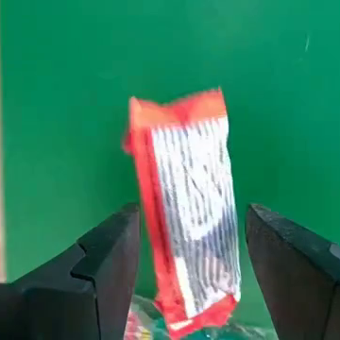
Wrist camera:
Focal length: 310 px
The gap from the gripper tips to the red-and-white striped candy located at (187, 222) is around 0.7 cm.
